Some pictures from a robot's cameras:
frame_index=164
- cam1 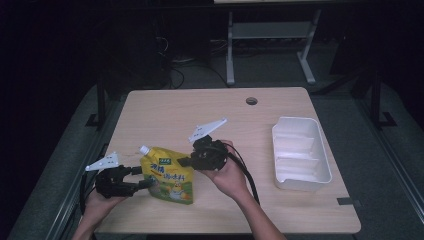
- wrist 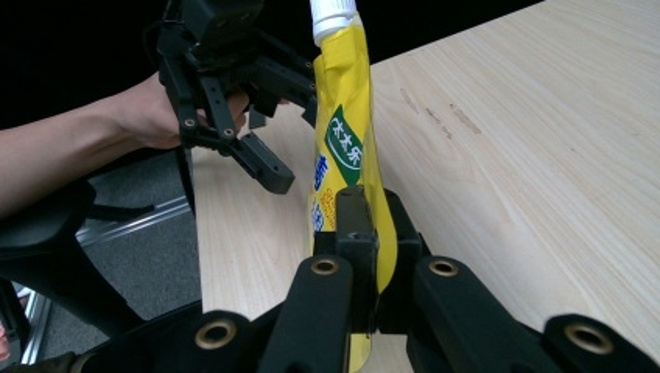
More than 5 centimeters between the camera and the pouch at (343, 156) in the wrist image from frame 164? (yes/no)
yes
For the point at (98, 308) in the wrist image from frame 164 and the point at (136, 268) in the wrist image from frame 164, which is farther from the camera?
point at (136, 268) in the wrist image from frame 164
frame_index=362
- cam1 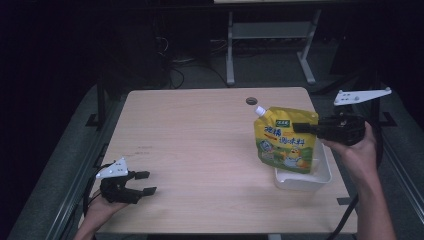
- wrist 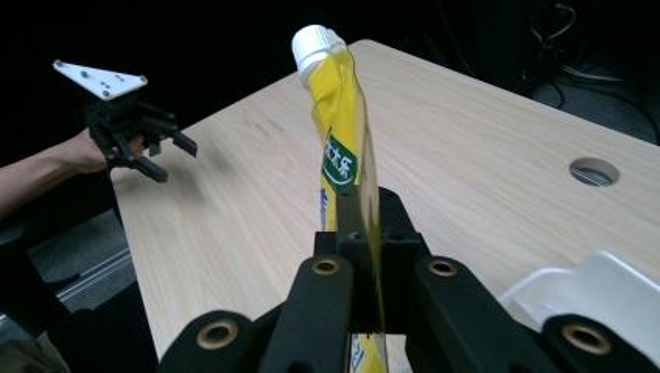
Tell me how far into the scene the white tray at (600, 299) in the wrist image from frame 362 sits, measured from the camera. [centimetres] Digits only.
25.5
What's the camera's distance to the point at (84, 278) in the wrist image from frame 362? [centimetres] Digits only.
128.9
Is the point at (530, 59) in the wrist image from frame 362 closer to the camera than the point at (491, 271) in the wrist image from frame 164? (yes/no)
no
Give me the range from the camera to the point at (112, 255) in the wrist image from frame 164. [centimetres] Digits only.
117.7
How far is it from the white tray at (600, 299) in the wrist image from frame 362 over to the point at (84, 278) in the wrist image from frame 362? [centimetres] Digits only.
156.6
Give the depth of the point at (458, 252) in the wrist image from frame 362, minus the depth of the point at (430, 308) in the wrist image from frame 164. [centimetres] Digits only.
29.9
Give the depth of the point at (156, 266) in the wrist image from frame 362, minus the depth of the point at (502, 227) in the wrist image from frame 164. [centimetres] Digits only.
17.4
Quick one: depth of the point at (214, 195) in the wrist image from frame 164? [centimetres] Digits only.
35.3
